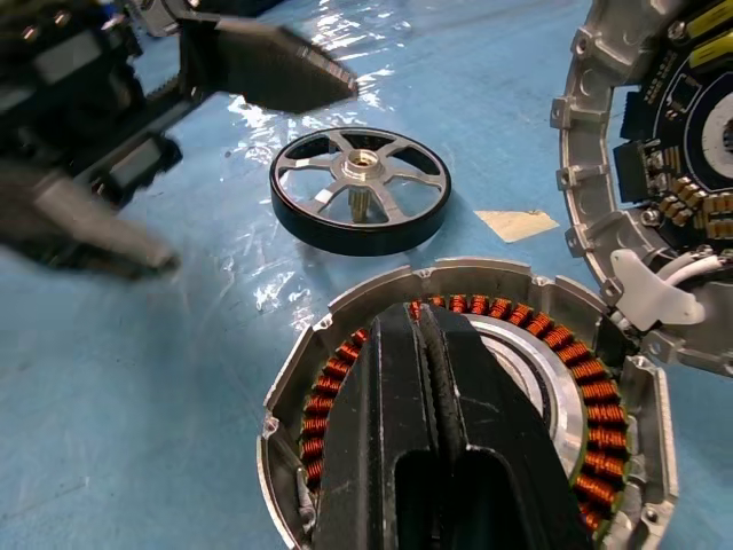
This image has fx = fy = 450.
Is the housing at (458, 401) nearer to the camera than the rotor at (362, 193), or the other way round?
The housing
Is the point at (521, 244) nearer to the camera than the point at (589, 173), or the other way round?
The point at (589, 173)
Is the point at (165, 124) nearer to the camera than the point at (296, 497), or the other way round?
The point at (296, 497)
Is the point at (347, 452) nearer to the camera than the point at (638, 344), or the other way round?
The point at (347, 452)
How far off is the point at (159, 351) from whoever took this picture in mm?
About 197 mm
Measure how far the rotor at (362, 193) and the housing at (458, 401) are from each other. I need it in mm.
About 153 mm
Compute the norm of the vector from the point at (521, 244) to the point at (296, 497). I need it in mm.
About 138 mm
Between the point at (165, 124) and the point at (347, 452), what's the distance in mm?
About 144 mm
